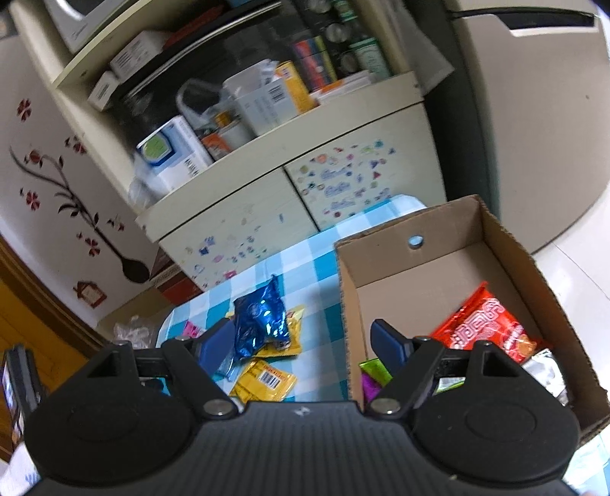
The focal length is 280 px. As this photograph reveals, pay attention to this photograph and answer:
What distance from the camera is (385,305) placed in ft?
1.07

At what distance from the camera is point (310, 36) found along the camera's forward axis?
37.8cm

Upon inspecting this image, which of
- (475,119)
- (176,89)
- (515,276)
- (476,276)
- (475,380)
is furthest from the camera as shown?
(176,89)

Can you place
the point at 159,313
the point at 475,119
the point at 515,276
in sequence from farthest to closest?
the point at 159,313 → the point at 475,119 → the point at 515,276

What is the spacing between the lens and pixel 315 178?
0.45 metres

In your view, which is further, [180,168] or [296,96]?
[180,168]

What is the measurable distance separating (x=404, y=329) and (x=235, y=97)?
37.4cm

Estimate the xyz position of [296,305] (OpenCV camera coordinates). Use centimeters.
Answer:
(-0.7, 6.9, 40.8)

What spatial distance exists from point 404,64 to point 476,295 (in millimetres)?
374

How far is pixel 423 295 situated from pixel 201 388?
0.29 metres

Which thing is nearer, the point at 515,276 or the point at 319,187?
the point at 515,276

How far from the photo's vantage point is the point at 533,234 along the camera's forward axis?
48.3cm

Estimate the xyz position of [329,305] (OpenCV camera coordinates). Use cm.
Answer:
(3.8, 6.4, 37.9)

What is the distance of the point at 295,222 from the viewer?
0.49 m

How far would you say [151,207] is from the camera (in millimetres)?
433

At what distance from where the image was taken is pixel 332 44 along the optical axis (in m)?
0.39

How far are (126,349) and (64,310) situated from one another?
140.6 cm

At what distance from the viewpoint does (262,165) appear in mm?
425

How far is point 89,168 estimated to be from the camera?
2.518 ft

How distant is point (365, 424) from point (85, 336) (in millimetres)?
1489

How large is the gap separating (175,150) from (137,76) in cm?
16.9

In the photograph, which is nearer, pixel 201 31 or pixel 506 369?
pixel 506 369

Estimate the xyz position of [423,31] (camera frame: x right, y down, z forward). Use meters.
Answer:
(0.216, -0.399, 0.348)
